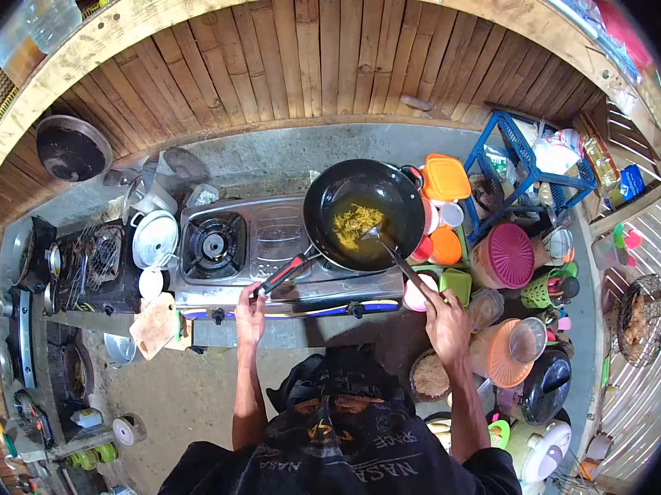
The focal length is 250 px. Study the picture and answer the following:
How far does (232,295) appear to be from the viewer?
2.230 ft

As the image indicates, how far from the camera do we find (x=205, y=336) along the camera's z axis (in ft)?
2.454

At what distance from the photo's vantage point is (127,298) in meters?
0.674

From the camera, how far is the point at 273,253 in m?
0.716

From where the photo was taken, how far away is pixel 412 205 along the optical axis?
0.677 m

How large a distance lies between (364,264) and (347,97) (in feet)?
1.493

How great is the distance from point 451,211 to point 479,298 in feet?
1.006

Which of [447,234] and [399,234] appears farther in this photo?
[447,234]

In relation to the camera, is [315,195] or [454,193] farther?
[454,193]

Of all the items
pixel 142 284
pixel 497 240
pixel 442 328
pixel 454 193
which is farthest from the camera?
pixel 142 284

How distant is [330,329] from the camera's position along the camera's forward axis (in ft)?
2.528

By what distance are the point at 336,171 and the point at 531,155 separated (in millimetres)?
535

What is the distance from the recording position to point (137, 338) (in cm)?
69.7

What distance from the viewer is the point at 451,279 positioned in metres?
0.745

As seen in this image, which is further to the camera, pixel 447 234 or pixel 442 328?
pixel 447 234

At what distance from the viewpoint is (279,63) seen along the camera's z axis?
0.456 m

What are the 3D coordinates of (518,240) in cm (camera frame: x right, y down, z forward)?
(61.6, -2.8, 66.2)

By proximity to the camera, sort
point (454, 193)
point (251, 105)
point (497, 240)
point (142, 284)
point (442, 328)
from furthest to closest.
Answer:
point (142, 284), point (454, 193), point (497, 240), point (251, 105), point (442, 328)

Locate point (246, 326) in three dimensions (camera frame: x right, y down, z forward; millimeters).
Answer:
(-173, 162, 483)

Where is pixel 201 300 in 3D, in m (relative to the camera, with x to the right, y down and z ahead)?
(-0.380, 0.157, 0.671)

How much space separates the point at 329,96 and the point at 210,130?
1.151 ft

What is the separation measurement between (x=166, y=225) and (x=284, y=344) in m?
0.586

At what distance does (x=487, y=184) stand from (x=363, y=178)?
0.615 metres
